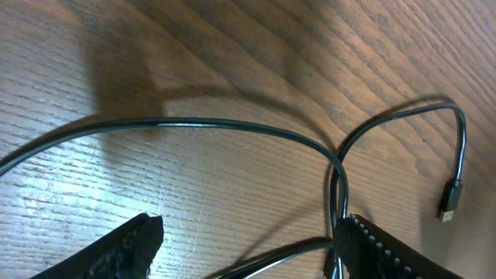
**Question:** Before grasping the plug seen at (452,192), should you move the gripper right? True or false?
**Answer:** True

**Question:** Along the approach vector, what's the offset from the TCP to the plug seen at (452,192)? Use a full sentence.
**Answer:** Only counting the approach direction, the plug seen at (452,192) is forward of the fingertip plane by 116 millimeters.

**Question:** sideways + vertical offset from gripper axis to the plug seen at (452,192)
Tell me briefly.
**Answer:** It's 189 millimeters right and 74 millimeters down.

